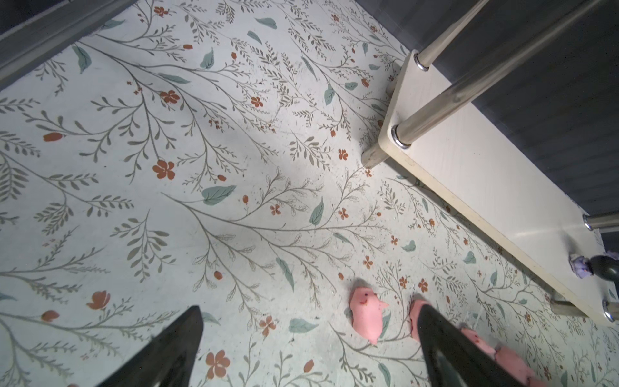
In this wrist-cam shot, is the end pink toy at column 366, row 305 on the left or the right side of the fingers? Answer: My answer: right.
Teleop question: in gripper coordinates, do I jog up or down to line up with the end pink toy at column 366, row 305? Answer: Shift down.
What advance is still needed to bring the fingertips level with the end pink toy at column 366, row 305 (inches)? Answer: Looks like 3.4 in.
